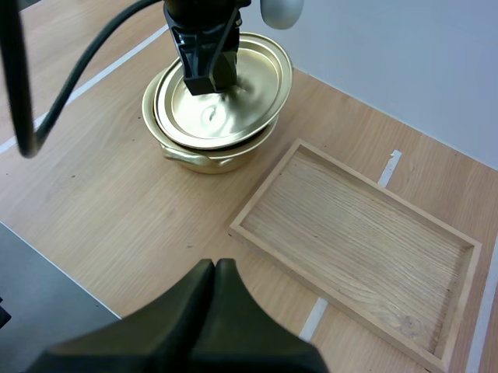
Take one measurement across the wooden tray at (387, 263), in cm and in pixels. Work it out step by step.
Actual size ≈ 25.9 cm
Opposite edges: (267, 179), (462, 312)
Apparent size = √((462 − 267)² + (312 − 179)²) = 236 px
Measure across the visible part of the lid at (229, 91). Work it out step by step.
Actual size ≈ 16.9 cm
Opposite edges: (158, 121), (291, 66)
Apparent size = √((291 − 158)² + (121 − 66)²) = 144 px
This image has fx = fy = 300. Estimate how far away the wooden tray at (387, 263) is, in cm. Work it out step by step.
Distance from the camera = focal length × actual size ÷ apparent size = 300 × 25.9 ÷ 236 = 32.9 cm
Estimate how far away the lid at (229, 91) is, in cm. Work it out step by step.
Distance from the camera = focal length × actual size ÷ apparent size = 300 × 16.9 ÷ 144 = 35.2 cm
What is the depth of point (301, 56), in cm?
49.3
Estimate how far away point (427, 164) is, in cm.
44.1
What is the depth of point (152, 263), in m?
0.342
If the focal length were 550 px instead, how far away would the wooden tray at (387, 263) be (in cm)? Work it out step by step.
Distance from the camera = focal length × actual size ÷ apparent size = 550 × 25.9 ÷ 236 = 60.4 cm
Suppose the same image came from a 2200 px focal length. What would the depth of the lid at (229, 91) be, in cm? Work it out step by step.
Distance from the camera = focal length × actual size ÷ apparent size = 2200 × 16.9 ÷ 144 = 258.2 cm
